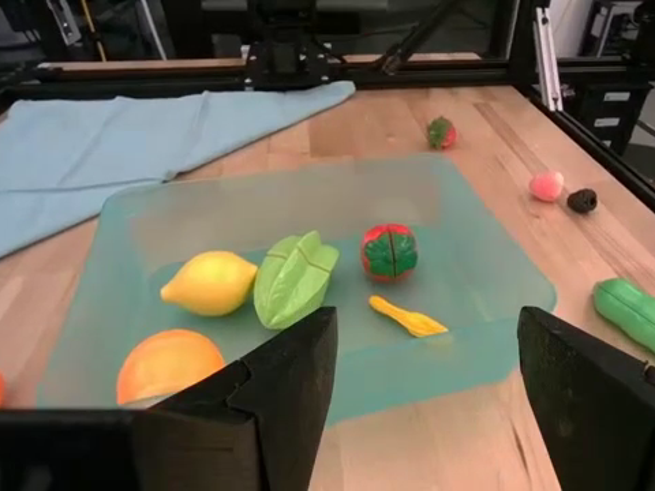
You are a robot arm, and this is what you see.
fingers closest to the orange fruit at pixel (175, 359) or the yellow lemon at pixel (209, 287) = the orange fruit
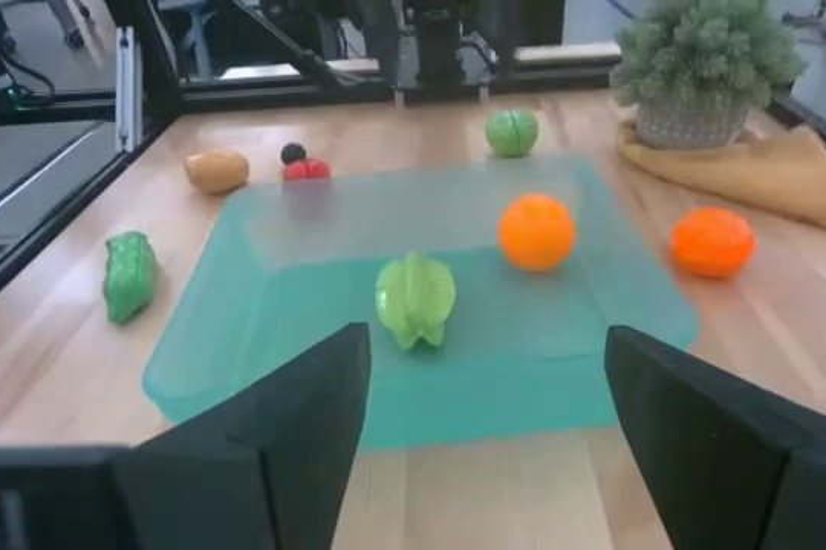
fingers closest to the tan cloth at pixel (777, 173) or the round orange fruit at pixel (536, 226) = the round orange fruit
